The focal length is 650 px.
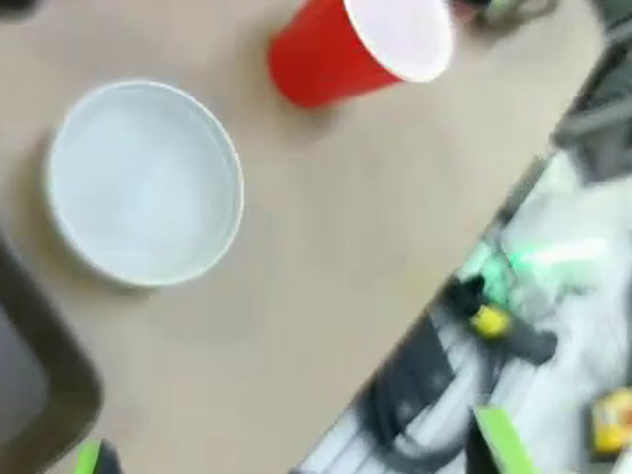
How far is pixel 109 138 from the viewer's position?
0.351 metres

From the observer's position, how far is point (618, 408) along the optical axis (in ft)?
3.145

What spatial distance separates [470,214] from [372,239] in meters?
0.135

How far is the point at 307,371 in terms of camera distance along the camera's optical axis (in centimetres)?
44.1

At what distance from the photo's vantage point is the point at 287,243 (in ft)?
1.465

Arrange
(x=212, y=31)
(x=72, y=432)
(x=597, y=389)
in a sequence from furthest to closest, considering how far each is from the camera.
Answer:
(x=597, y=389)
(x=212, y=31)
(x=72, y=432)

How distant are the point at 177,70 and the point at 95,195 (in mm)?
109

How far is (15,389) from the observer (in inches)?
12.35

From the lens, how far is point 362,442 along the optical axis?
75.1 centimetres

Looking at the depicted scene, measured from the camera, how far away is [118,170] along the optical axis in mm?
355

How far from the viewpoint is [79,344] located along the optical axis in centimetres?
31.6

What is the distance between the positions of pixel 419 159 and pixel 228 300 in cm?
23.2

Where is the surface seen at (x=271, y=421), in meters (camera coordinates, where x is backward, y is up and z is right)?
(-0.414, -0.122, -0.028)

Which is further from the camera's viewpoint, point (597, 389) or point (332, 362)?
point (597, 389)

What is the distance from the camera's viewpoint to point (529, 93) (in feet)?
2.272

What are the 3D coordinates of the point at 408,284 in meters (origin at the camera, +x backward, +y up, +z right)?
(-0.526, -0.039, 0.076)

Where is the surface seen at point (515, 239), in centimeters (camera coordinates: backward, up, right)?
(-84.6, -0.6, 27.0)

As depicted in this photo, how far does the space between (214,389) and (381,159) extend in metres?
0.237

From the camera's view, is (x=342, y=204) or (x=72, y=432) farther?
(x=342, y=204)

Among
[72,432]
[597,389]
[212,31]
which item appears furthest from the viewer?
[597,389]

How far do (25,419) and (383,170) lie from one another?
33.3 cm

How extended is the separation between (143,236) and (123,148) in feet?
0.170
